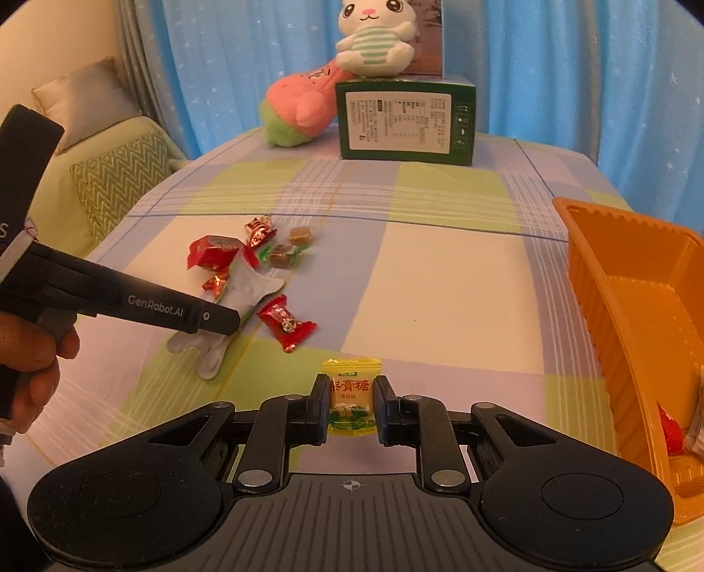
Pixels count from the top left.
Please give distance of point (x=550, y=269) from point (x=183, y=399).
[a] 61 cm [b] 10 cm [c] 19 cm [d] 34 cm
d
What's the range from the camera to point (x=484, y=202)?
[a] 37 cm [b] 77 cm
a
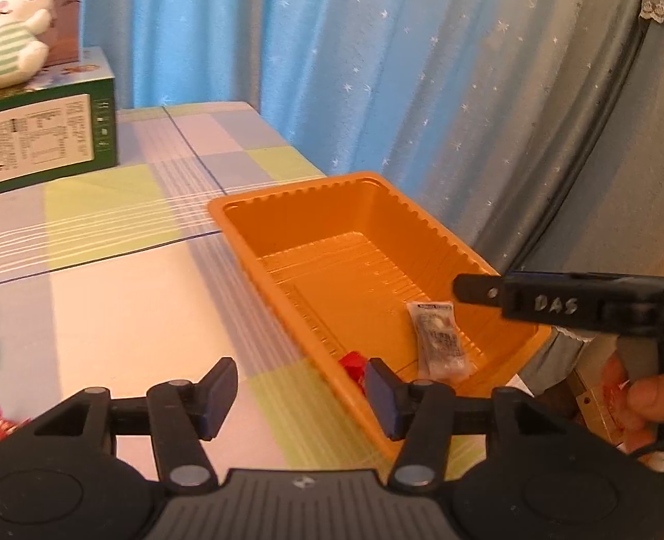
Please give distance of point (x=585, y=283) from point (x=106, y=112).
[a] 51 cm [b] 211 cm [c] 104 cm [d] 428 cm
a
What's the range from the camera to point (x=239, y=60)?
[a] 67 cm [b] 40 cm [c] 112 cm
a
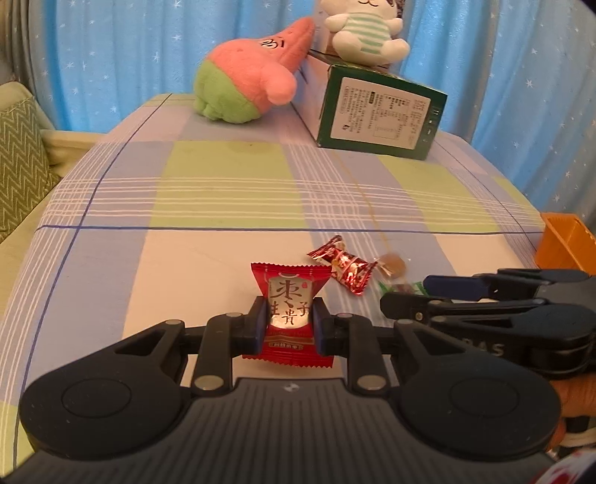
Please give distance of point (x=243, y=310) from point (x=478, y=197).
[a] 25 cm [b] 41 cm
b
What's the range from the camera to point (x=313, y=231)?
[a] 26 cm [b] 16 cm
a
